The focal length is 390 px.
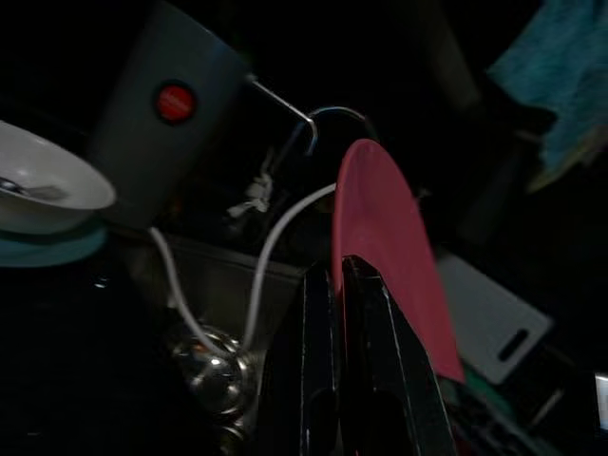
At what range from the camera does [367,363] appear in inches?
2.71

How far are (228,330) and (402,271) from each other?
54.5 cm

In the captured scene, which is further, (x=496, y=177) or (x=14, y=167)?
(x=496, y=177)

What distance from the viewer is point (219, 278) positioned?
0.635 meters

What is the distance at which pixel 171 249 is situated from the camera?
551 millimetres

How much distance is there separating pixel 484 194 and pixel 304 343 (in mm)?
980

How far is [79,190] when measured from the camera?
376 millimetres

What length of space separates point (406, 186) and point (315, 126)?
0.272 m

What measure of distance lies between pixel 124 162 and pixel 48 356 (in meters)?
0.243

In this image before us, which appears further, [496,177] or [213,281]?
[496,177]

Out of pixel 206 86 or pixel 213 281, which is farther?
pixel 213 281

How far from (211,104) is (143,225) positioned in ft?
0.576

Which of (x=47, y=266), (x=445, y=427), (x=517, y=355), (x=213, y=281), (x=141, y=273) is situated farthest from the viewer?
(x=517, y=355)

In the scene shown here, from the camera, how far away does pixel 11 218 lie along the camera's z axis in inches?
11.16

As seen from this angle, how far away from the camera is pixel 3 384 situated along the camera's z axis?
0.204 meters

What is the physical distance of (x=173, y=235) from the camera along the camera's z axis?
1.808 ft

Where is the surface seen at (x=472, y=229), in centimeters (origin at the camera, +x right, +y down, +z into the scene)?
(42.5, 1.5, 96.1)

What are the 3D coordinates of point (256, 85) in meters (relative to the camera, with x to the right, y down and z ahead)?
(-0.057, -0.164, 0.457)

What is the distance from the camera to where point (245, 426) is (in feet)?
1.948

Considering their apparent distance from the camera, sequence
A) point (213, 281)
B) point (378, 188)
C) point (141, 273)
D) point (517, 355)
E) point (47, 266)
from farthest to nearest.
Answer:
1. point (517, 355)
2. point (213, 281)
3. point (141, 273)
4. point (47, 266)
5. point (378, 188)

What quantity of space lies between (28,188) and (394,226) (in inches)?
13.37

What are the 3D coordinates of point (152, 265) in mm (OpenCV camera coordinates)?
(-207, 57, 523)

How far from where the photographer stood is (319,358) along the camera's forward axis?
0.069 m
